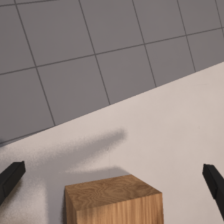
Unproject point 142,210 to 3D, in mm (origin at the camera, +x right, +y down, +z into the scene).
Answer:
(20, 65, 159)

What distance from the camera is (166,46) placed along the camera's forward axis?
232 mm

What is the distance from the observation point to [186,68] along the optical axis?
23.9cm

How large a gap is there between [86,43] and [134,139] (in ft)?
0.308

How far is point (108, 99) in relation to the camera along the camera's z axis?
8.45 inches

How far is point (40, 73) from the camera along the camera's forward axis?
0.652 feet

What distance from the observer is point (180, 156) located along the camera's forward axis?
23.5cm

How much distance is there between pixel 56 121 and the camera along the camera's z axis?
202mm

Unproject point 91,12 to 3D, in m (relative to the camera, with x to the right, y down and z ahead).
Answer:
(-0.017, -0.085, 0.211)

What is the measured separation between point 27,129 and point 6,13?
0.089 metres

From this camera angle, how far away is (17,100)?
0.636 feet

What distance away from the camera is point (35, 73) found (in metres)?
0.198

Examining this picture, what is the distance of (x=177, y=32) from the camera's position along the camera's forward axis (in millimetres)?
236

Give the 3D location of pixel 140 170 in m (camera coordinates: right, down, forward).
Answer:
(0.026, 0.053, 0.222)
